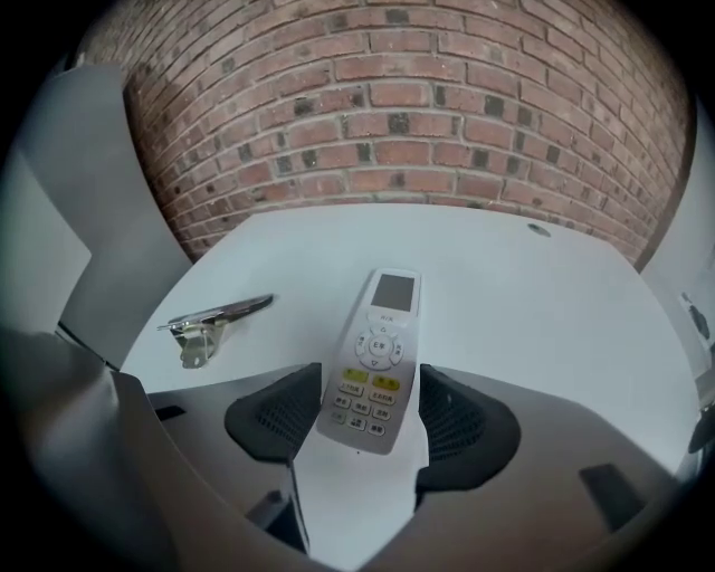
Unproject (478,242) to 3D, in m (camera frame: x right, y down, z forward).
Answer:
(0.180, -0.068, 0.234)

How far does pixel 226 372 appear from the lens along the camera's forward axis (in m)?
0.12

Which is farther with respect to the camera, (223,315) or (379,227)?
(379,227)

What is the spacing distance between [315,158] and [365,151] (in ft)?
0.36

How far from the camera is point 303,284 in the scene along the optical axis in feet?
0.64

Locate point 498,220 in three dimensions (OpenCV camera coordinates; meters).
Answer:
(0.286, -0.140, 0.292)

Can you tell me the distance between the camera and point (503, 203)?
31.3 cm

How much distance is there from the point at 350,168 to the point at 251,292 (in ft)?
1.02

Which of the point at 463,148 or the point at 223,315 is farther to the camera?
the point at 463,148

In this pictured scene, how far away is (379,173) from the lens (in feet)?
1.05

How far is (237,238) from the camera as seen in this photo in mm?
315

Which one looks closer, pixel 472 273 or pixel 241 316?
pixel 241 316

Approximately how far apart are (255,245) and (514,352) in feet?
1.32

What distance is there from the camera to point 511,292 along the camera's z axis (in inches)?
6.40

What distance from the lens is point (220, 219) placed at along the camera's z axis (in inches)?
16.99

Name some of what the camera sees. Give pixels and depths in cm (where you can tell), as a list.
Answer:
- remote control (379,359)
- red brick wall (391,113)
- desk (503,303): 15.3 cm

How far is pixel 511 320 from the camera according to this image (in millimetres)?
138

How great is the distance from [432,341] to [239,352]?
0.594 ft
